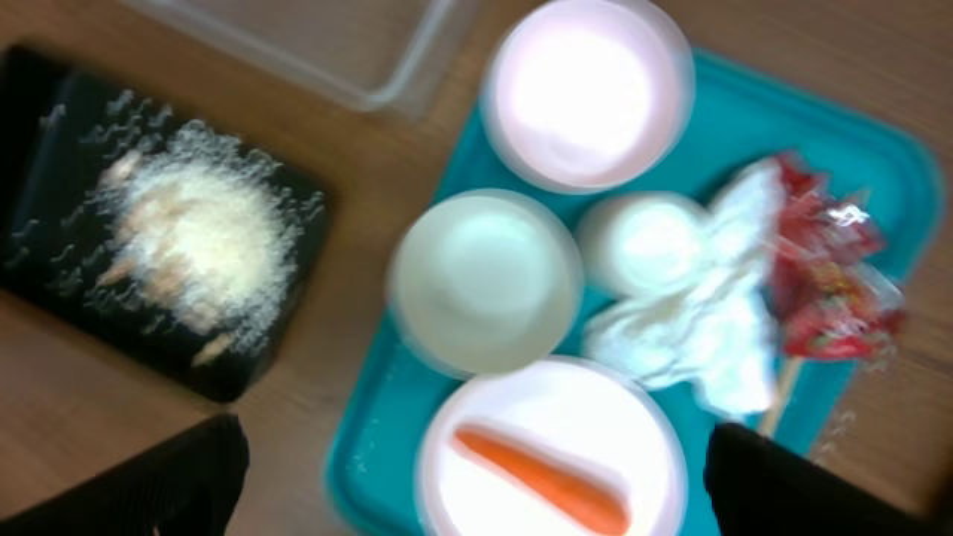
**In 3D, how far are the fingertips from the white bowl at (x=487, y=265)?
1: 16.9 inches
2: 10.3 inches**
2

